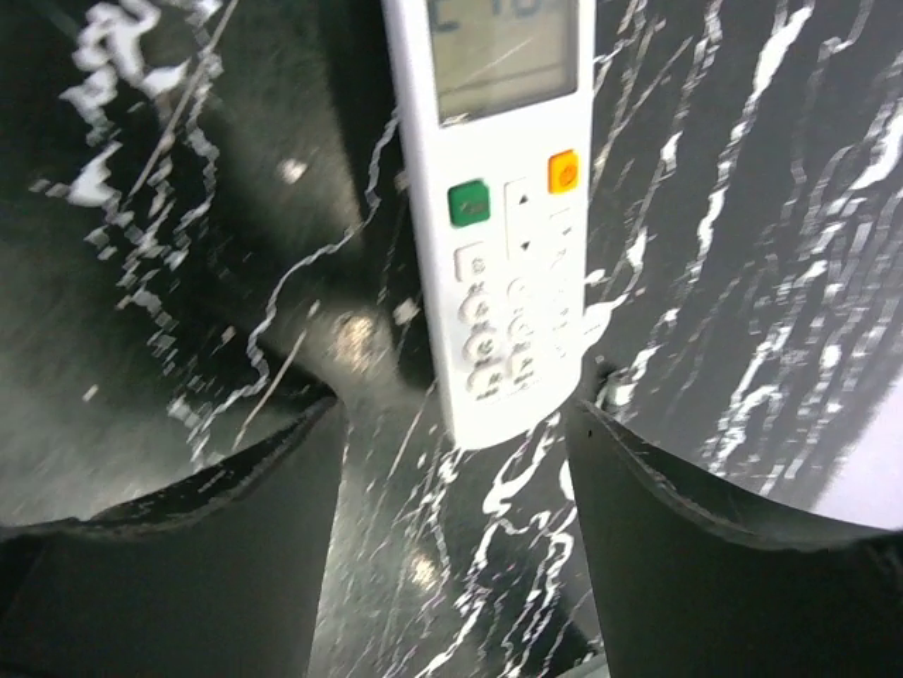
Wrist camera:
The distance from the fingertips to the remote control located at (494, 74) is 0.084 m.
